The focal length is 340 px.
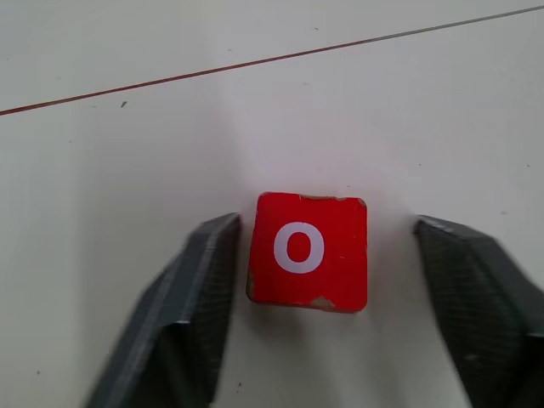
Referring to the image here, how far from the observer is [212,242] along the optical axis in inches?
3.13

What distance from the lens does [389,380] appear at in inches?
3.48

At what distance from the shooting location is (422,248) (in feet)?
0.312

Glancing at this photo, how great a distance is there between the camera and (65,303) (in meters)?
0.098

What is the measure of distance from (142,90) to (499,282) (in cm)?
12.6

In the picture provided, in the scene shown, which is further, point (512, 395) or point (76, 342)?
point (76, 342)

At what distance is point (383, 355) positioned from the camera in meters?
0.091

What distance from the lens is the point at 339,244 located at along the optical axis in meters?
0.092

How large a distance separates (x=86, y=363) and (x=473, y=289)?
10.0 cm

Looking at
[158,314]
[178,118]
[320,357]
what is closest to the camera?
[158,314]

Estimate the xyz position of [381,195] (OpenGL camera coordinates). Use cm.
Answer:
(3.7, 0.3, -10.9)

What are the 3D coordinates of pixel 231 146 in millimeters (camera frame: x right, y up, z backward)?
(-13, 20, -118)

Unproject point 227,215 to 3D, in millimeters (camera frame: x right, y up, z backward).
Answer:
(-12, -4, -102)

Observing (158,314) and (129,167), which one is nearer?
(158,314)

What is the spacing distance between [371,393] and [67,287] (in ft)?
0.302

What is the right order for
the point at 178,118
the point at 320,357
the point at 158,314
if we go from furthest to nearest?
the point at 178,118
the point at 320,357
the point at 158,314

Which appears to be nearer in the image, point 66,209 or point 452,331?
point 452,331

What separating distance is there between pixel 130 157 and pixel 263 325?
2.85 inches

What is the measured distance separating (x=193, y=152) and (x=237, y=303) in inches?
2.11

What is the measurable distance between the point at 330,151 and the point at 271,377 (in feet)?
0.239

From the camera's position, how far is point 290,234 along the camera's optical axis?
0.304 feet

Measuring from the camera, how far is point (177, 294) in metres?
0.063

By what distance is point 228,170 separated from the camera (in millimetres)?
115
